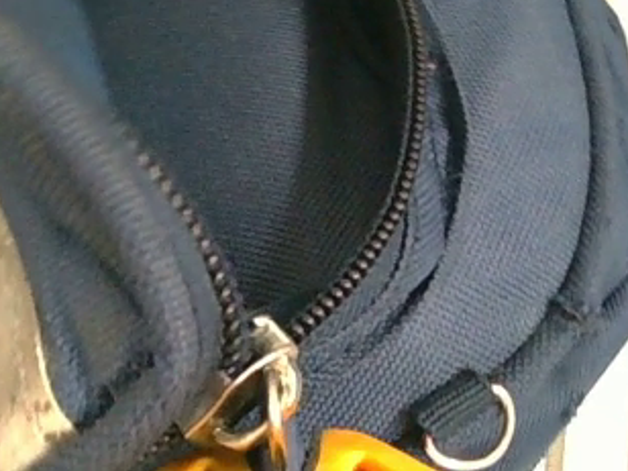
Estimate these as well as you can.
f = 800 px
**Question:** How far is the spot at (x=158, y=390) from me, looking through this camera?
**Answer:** ~0.078 m

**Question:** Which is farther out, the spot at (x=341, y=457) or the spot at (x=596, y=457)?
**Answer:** The spot at (x=596, y=457)

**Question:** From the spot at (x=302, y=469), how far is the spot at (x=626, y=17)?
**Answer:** ~0.295 m

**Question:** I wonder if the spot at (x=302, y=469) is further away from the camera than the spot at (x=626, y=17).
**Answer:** No

